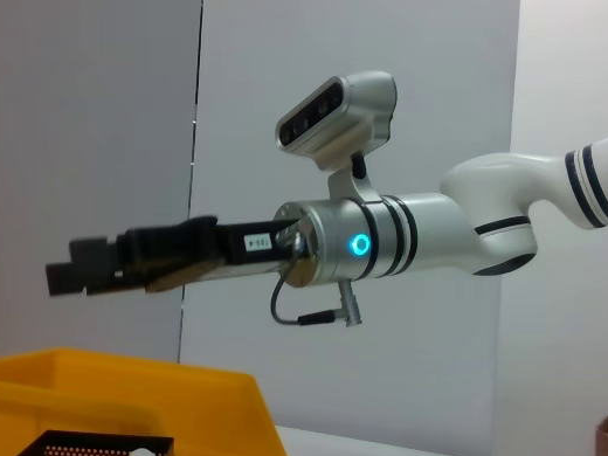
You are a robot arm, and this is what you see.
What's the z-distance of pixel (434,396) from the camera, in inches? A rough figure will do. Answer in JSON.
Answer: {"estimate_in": 33}
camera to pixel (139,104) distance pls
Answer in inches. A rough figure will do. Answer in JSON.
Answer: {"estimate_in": 32}
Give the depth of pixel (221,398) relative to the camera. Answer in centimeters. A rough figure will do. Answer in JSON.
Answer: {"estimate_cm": 53}
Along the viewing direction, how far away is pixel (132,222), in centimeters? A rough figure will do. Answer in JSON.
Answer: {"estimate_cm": 81}
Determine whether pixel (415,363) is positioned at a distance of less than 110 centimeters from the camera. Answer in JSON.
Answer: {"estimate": true}
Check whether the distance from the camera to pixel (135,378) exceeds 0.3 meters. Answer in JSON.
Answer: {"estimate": true}
